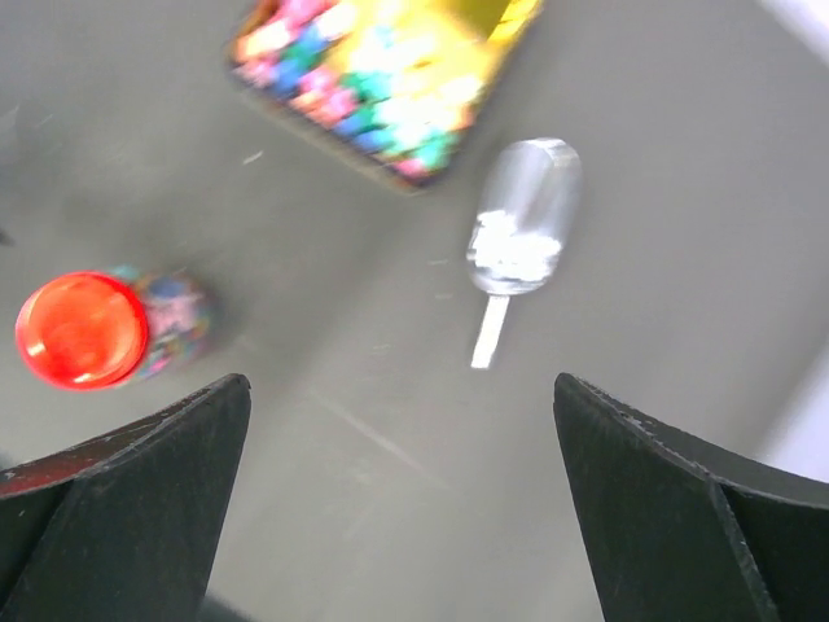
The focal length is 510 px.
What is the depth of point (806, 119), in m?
0.464
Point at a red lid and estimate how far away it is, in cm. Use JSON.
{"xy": [82, 329], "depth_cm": 26.7}
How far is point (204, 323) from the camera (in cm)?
37.9
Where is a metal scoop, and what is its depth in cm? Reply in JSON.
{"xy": [534, 184], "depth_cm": 37.8}
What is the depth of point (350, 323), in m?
0.417
